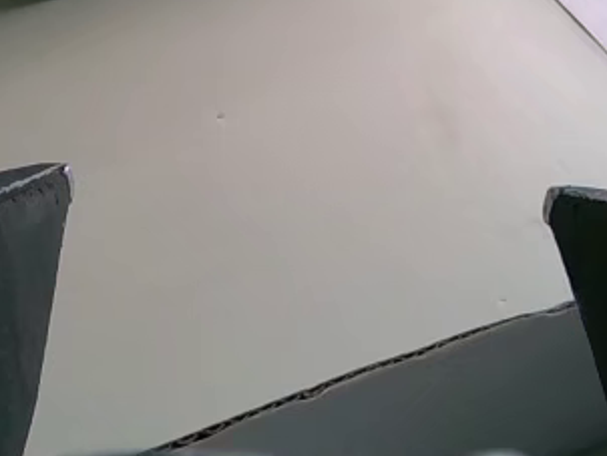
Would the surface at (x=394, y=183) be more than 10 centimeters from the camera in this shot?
Yep
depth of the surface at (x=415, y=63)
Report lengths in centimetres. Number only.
32
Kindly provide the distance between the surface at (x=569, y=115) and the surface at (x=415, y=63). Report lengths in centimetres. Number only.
6
